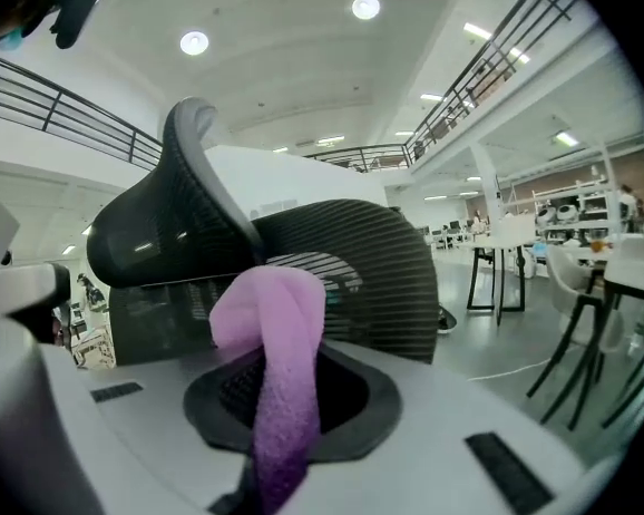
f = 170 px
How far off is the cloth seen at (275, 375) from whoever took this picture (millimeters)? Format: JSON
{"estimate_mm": 74}
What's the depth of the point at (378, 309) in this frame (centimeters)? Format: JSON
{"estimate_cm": 8.0}
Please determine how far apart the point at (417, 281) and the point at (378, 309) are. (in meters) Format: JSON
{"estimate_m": 0.023}
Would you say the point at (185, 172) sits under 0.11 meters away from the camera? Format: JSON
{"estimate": true}
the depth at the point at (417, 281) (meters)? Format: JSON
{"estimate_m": 0.076}
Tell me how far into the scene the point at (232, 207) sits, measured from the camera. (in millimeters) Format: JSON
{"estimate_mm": 69}
